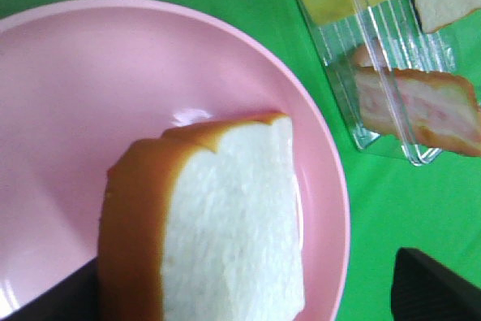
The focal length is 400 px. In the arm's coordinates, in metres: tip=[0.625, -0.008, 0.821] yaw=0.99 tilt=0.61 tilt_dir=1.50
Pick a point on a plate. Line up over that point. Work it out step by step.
Plate: at (100, 73)
Where the gripper would land: (161, 226)
Offset right in the image: about -0.028 m
Offset up in the image: about 0.069 m
Image right, in the arm's axes = (cos(yaw), sin(yaw)) = (cos(0.99), sin(0.99)) = (0.549, 0.836)
Image up, in the arm's axes = (-sin(yaw), cos(yaw)) = (-0.836, 0.549)
Move = offset right * image right + offset up * image up = -0.028 * (0.549, 0.836) + 0.069 * (-0.836, 0.549) = (-0.073, 0.014) m
Target = tip + move = (0.625, -0.008) + (-0.073, 0.014) = (0.552, 0.006) m
Distance to move = sqrt((-0.073)^2 + 0.014^2) = 0.074 m
Lined up before the move (within 0.02 m)? 0.074 >= 0.02, so no
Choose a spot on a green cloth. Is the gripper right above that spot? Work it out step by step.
Green cloth: at (451, 207)
Where the gripper would land: (161, 226)
Offset right in the image: about 0.250 m
Offset up in the image: about -0.011 m, after correcting for the viewing angle (in raw pixels, the point is above the landing spot)
Image right, in the arm's axes = (cos(yaw), sin(yaw)) = (cos(0.99), sin(0.99)) = (0.549, 0.836)
Image up, in the arm's axes = (-sin(yaw), cos(yaw)) = (-0.836, 0.549)
Move = offset right * image right + offset up * image up = 0.250 * (0.549, 0.836) + (-0.011) * (-0.836, 0.549) = (0.146, 0.203) m
Target = tip + move = (0.625, -0.008) + (0.146, 0.203) = (0.771, 0.195) m
Distance to move = sqrt(0.146^2 + 0.203^2) = 0.250 m
Lined up (within 0.02 m)? 0.250 >= 0.02, so no
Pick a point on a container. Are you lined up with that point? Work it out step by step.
Container: at (474, 48)
Where the gripper would land: (161, 226)
Offset right in the image: about 0.247 m
Offset up in the image: about 0.116 m
Image right, in the arm's axes = (cos(yaw), sin(yaw)) = (cos(0.99), sin(0.99)) = (0.549, 0.836)
Image up, in the arm's axes = (-sin(yaw), cos(yaw)) = (-0.836, 0.549)
Move = offset right * image right + offset up * image up = 0.247 * (0.549, 0.836) + 0.116 * (-0.836, 0.549) = (0.039, 0.270) m
Target = tip + move = (0.625, -0.008) + (0.039, 0.270) = (0.664, 0.262) m
Distance to move = sqrt(0.039^2 + 0.270^2) = 0.273 m
Lined up (within 0.02 m)? 0.273 >= 0.02, so no
